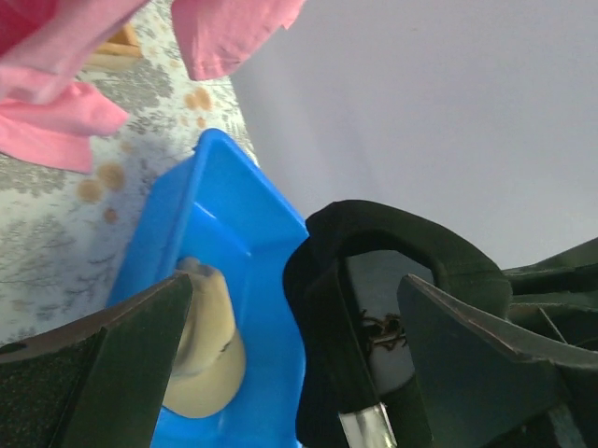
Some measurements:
depth order the tan cap at (201, 346) vs the blue bin at (206, 210) - farther: the blue bin
lens-to-point (494, 412) distance: 7.6 cm
viewer distance to point (81, 360): 7.5 cm
depth margin point (175, 389) over point (386, 363): 28.7 cm
far object point (112, 79) vs point (175, 18): point (112, 79)
lens-to-point (405, 361) distance: 17.4 cm
